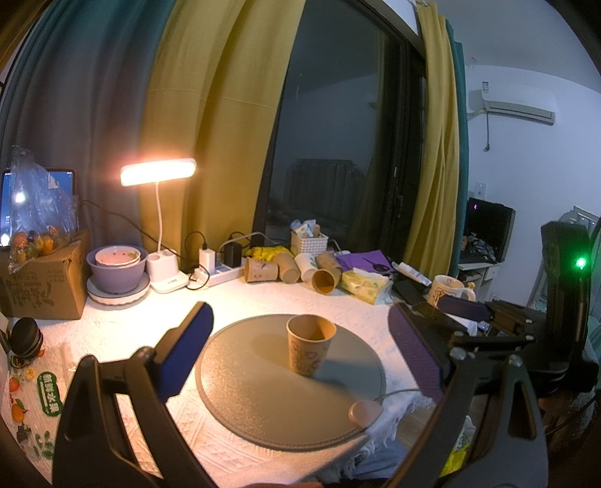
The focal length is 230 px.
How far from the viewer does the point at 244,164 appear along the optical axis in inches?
24.01

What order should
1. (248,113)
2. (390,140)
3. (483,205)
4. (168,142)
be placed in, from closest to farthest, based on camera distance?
(168,142) → (248,113) → (390,140) → (483,205)

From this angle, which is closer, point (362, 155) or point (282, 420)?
point (282, 420)

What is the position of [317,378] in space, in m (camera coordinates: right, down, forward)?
(0.030, 0.217, 0.323)

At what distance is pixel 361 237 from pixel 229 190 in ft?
3.136

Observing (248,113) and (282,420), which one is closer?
(282,420)

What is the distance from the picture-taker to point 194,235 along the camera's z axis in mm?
599

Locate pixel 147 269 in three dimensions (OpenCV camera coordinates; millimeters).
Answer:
(-392, 68, 500)

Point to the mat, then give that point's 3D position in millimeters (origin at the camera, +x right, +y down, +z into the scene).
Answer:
(263, 390), at (-52, 218, 286)

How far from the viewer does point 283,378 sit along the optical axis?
31.5 centimetres

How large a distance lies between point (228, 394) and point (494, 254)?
197.0cm

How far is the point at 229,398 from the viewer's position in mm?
260

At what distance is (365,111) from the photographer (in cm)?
108.0

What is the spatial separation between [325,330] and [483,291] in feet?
6.016

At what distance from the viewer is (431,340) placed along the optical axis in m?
0.077

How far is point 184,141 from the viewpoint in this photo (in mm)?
470

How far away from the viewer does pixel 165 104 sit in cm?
39.7

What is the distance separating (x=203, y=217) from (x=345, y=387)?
1.774 ft
